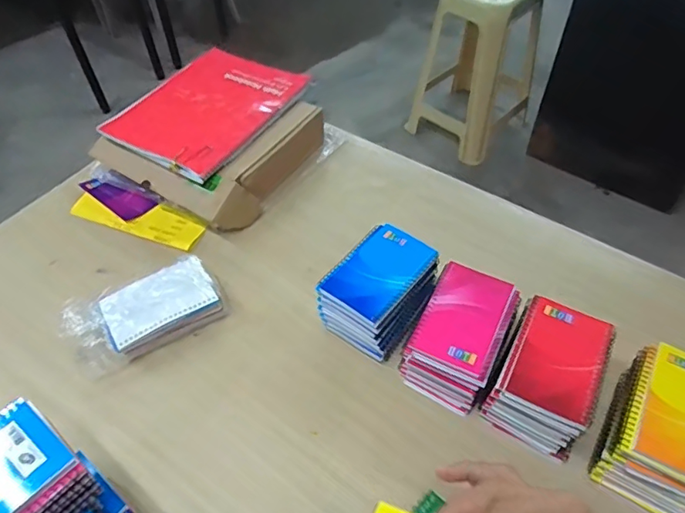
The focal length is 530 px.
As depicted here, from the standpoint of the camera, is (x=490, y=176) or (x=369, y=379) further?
(x=490, y=176)

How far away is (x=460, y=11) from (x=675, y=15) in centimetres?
74.4

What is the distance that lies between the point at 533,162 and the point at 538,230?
1.560 m

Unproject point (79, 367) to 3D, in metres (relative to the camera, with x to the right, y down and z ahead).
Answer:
(-0.330, 0.139, 0.665)

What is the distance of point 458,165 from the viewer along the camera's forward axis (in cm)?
245.6

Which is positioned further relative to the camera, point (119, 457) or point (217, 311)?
point (217, 311)

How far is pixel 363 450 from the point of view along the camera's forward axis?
571 mm

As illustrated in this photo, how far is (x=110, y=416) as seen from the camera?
25.01 inches

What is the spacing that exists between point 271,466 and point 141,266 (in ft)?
1.146

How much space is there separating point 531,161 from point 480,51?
0.492 m

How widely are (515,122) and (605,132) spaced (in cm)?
65.4

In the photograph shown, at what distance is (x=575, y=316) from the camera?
0.590 metres

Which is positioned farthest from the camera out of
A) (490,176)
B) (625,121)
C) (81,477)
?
(490,176)

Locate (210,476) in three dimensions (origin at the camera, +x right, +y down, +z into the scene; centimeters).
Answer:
(-14.7, 24.6, 59.1)

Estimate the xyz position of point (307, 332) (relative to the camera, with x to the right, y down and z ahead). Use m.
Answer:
(-0.045, 0.097, 0.674)

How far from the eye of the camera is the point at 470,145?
2.332m

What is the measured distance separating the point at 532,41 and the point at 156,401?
2258 mm

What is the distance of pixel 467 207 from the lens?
2.666 feet

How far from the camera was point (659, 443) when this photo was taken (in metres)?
0.505

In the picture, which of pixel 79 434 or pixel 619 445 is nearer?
pixel 619 445

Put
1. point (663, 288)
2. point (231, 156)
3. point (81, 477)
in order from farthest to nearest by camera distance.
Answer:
point (231, 156)
point (663, 288)
point (81, 477)

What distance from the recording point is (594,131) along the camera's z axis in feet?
6.731

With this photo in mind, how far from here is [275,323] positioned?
68.7cm
